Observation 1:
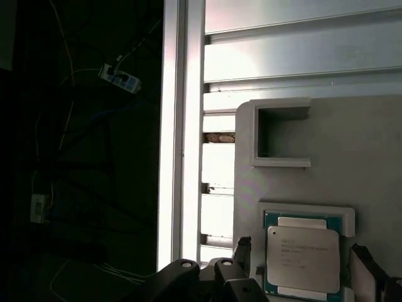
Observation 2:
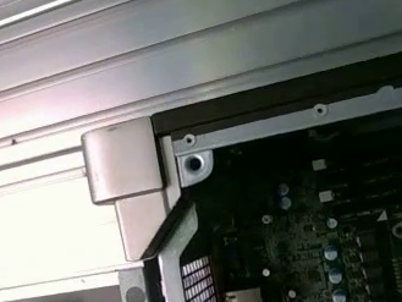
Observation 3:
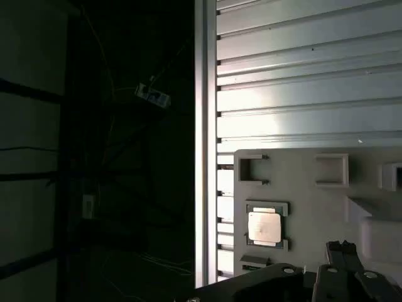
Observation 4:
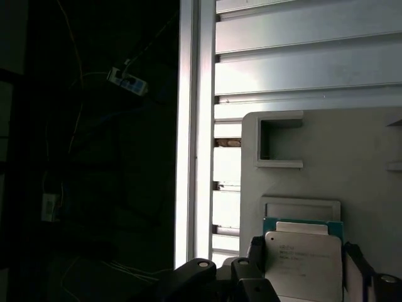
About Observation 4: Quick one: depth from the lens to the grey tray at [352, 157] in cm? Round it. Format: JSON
{"value_cm": 18}
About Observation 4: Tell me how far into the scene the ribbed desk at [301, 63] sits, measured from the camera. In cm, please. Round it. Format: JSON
{"value_cm": 20}
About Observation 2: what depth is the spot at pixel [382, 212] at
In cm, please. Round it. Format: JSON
{"value_cm": 28}
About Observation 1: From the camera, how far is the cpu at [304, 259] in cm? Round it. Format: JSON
{"value_cm": 15}
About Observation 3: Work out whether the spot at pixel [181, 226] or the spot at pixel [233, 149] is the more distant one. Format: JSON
{"value": "spot at pixel [181, 226]"}
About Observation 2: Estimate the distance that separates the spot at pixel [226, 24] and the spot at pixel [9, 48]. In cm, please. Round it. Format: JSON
{"value_cm": 18}
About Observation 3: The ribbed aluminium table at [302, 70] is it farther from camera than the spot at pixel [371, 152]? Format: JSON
{"value": true}
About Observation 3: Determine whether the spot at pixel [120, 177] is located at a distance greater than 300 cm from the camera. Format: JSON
{"value": false}
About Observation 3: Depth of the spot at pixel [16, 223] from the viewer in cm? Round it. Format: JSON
{"value_cm": 151}
